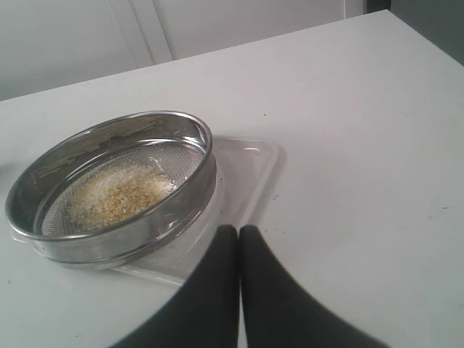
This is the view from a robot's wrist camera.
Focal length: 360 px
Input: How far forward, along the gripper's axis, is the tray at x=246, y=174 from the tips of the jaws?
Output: Projected onto the approach axis, the distance from the fingertips to the tray at x=246, y=174 comes to 9.7 inches.
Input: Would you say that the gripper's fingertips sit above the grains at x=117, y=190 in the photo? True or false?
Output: False.
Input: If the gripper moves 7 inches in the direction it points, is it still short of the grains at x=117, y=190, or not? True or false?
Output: True
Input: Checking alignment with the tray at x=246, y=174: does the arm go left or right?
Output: To reach the tray at x=246, y=174, the hand has to go right.
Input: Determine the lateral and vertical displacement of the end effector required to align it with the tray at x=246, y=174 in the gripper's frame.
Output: To line the gripper up with the tray at x=246, y=174 in its own frame, it should move 0.6 inches right and 2.8 inches down.
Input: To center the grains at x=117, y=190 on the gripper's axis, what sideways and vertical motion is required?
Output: In the gripper's frame, pointing the fingers straight at the grains at x=117, y=190 calls for a shift of 4.5 inches left and 3.2 inches down.
